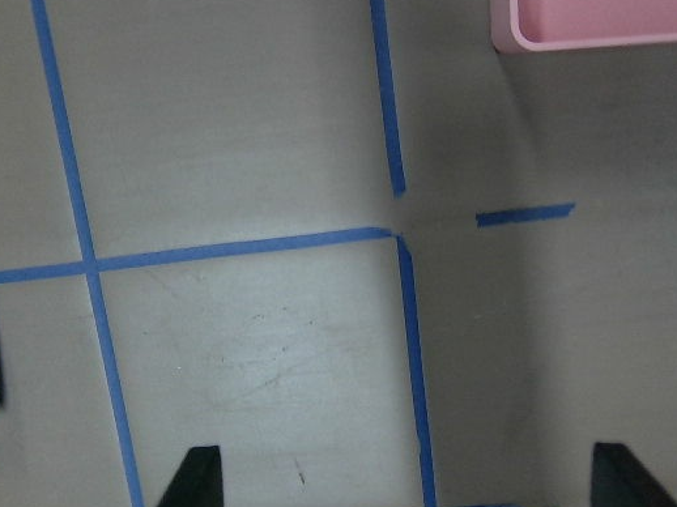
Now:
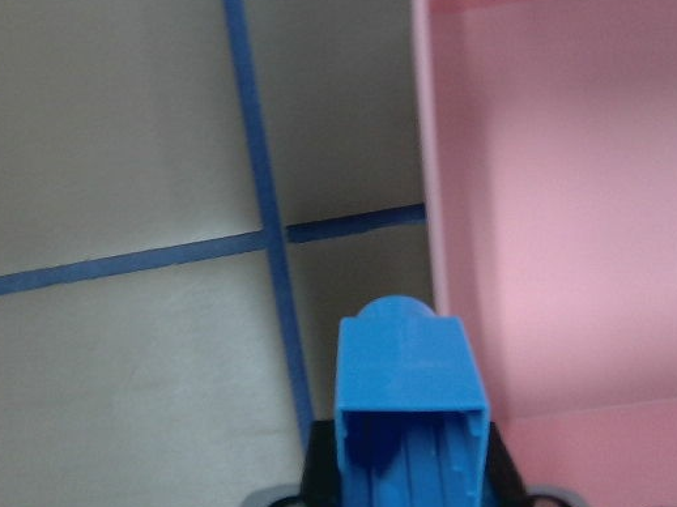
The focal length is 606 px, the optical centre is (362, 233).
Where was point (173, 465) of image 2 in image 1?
[270, 82]
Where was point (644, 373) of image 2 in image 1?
[651, 21]
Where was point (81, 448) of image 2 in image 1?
[199, 63]
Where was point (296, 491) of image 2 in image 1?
on the gripper
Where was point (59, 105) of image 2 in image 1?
out of view
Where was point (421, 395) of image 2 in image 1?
out of view
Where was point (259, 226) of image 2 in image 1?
out of view
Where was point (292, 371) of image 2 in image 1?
[370, 5]
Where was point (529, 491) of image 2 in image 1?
on the gripper
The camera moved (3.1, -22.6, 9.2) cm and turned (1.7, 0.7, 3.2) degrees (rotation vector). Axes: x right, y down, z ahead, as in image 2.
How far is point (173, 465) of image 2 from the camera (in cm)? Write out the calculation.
Same point in image 1: (270, 82)
Lens distortion: small
With the camera's turn undone = (270, 82) rotated by (-1.7, -0.7, -3.2) degrees = (255, 106)
Parallax in y = 106 − 465 = -359 px
Pixels from centre = 106 − 233 = -127 px
Depth = (focal length × move down − pixels from centre × move ahead) ÷ parallax = (606 × (-22.6) − (-127) × 9.2) ÷ (-359) = (-13695.6 − (-1168.4)) ÷ (-359) = -12527.2 ÷ (-359) = 34.9 cm
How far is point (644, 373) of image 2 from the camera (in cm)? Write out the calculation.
Same point in image 1: (651, 21)
Lens distortion: small
With the camera's turn undone = (651, 21) rotated by (-1.7, -0.7, -3.2) degrees = (628, 27)
Parallax in y = 27 − 373 = -346 px
Pixels from centre = 27 − 233 = -206 px
Depth = (focal length × move down − pixels from centre × move ahead) ÷ parallax = (606 × (-22.6) − (-206) × 9.2) ÷ (-346) = (-13695.6 − (-1895.2)) ÷ (-346) = -11800.4 ÷ (-346) = 34.1 cm
